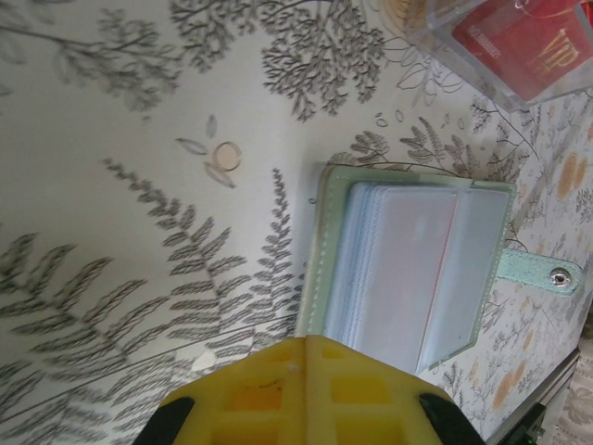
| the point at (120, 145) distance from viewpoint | 7.5cm |
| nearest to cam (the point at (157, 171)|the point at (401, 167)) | the point at (157, 171) |
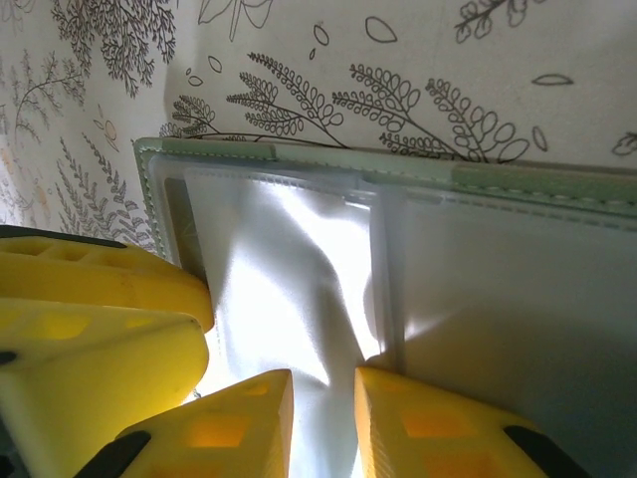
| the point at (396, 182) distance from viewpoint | 7.1cm |
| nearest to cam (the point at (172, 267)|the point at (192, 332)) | the point at (192, 332) |
